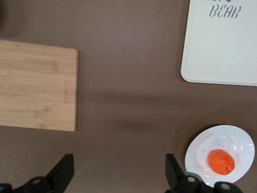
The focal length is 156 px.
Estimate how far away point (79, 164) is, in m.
0.505
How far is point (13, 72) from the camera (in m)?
0.417
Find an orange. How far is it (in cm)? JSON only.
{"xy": [221, 162], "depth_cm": 46.5}
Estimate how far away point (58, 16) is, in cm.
40.2
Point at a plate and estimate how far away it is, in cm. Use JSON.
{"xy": [235, 139], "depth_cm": 49.3}
